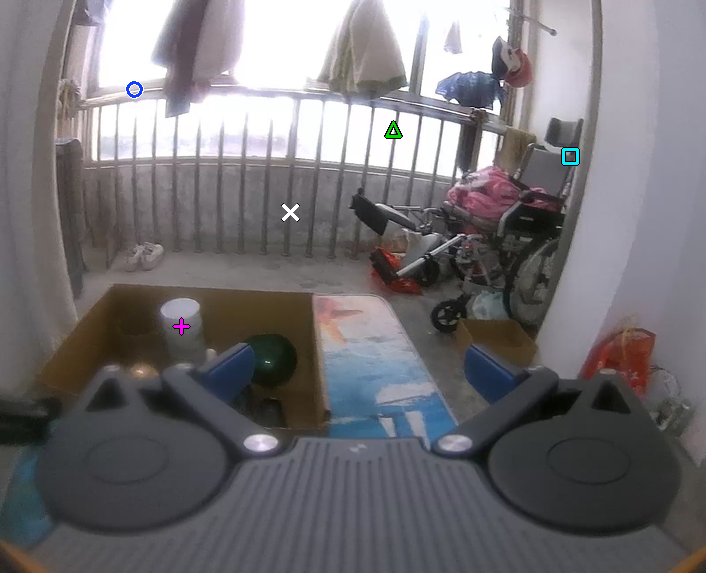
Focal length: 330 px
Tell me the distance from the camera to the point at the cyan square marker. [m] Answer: ~1.37 meters
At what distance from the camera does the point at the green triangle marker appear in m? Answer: ~1.89 meters
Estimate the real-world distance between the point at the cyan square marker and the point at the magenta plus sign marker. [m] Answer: ~1.78 meters
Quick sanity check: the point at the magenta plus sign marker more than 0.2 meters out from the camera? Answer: yes
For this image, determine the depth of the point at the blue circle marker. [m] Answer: ~1.52 meters
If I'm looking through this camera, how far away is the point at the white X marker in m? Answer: ~2.05 meters
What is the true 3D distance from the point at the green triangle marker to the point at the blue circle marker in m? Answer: ~1.73 meters
